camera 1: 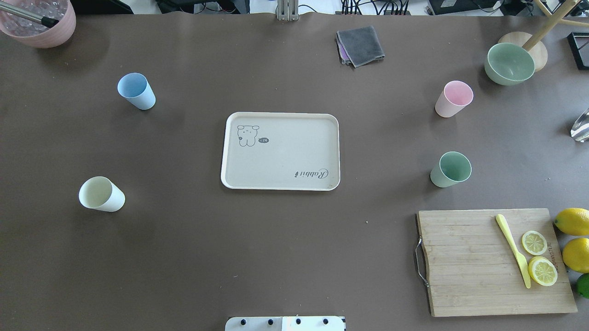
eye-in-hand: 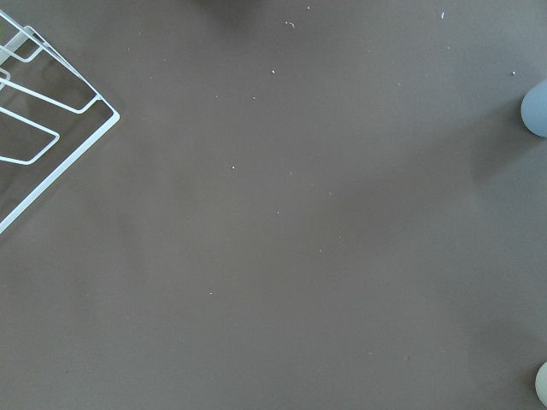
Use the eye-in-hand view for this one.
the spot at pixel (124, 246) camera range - 40.9 cm
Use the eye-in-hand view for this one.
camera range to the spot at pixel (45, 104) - 41.1 cm
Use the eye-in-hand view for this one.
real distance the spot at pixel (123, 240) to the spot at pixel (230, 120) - 16.7 cm
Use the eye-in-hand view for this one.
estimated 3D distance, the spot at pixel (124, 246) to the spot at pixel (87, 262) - 4.0 cm
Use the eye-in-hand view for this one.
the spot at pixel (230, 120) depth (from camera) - 41.9 cm
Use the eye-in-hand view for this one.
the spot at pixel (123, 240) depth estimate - 40.9 cm
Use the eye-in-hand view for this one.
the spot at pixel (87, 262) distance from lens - 40.7 cm
